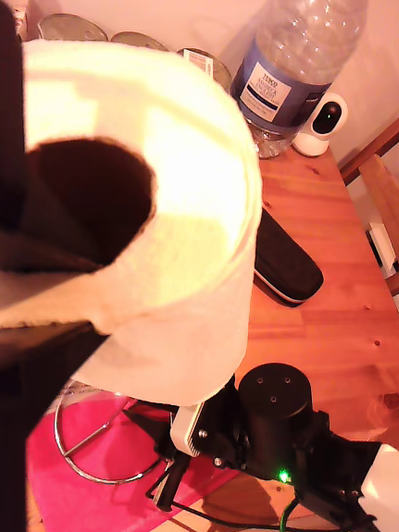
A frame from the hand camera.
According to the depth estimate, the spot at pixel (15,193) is 6.1 cm from the camera.
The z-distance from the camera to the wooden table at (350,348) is 65.3 cm.
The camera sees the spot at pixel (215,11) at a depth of 70.9 cm.
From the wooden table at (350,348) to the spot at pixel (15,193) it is 66.3 cm.
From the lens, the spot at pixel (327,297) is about 69.5 cm away.
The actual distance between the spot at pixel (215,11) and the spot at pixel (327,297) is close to 50.8 cm.
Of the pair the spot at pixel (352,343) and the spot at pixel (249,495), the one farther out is the spot at pixel (352,343).
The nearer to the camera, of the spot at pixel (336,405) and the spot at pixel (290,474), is the spot at pixel (290,474).
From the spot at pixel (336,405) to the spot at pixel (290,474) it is 26.1 cm.
